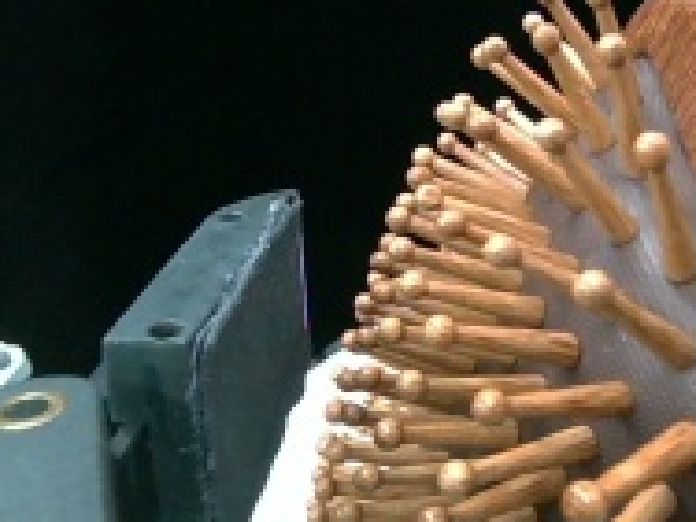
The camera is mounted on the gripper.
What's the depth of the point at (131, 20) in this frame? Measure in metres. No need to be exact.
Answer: The camera is 1.18 m from the point at (131, 20).
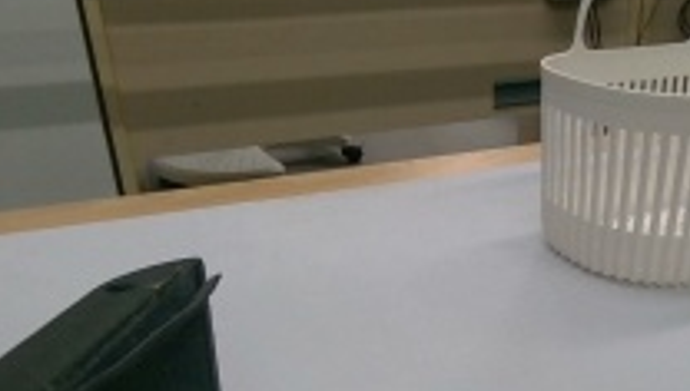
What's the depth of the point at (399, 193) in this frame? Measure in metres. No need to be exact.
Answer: The camera is 0.48 m from the point at (399, 193).
